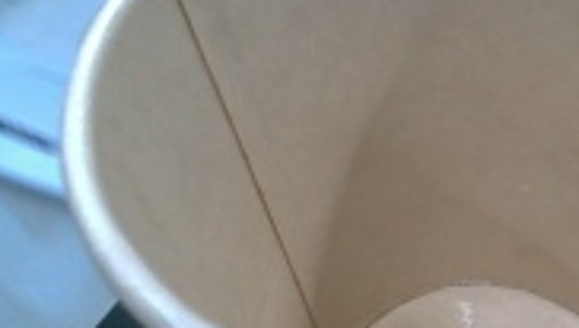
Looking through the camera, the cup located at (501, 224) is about 145mm away.
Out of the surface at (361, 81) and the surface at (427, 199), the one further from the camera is the surface at (427, 199).
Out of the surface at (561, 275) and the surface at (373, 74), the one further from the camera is the surface at (561, 275).
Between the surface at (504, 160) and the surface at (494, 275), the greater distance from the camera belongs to the surface at (494, 275).
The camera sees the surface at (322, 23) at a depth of 99mm.
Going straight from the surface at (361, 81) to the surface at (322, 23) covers 16mm.
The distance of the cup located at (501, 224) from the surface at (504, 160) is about 22mm.
